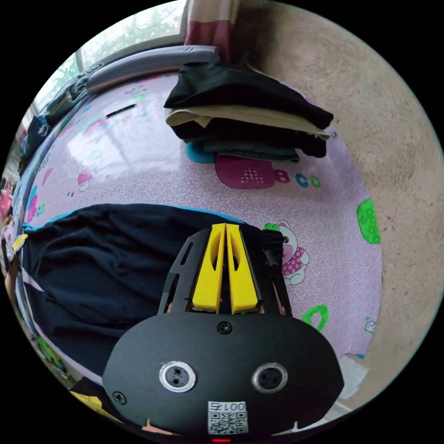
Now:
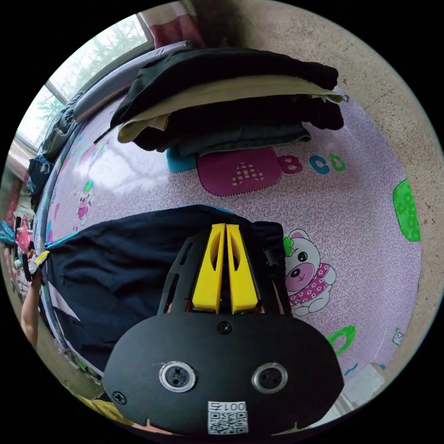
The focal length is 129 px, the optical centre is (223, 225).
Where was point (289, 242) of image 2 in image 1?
[277, 227]
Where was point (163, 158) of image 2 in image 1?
[186, 148]
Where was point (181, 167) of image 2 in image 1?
[201, 159]
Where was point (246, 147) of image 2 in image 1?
[253, 157]
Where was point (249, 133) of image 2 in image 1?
[257, 148]
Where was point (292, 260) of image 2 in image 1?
hidden
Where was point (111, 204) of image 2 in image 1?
[124, 175]
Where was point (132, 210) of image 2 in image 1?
[149, 185]
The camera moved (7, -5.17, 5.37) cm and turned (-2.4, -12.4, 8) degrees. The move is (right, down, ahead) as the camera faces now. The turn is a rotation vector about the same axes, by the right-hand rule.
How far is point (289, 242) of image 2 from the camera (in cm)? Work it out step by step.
Match in image 1: (277, 227)
Lens distortion: too large to triangulate
Estimated depth: about 18.8 cm
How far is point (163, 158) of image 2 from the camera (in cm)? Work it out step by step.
Match in image 1: (186, 148)
Lens distortion: too large to triangulate
Estimated depth: about 24.8 cm
